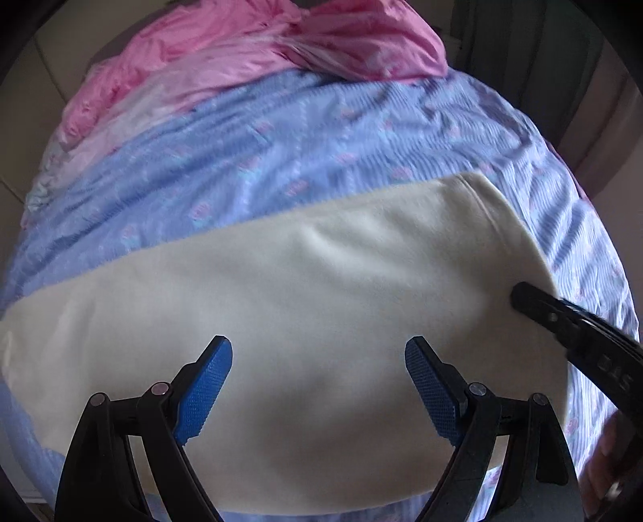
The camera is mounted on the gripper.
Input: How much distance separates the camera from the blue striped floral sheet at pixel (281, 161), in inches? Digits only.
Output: 9.0
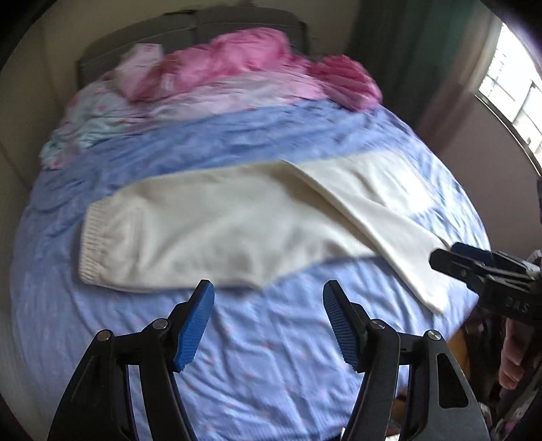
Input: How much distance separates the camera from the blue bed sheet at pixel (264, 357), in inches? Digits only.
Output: 11.5
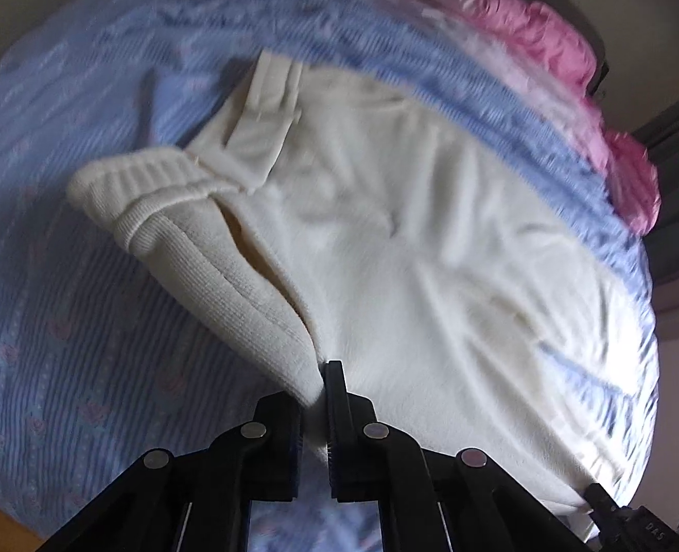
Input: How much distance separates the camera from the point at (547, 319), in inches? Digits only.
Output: 11.9
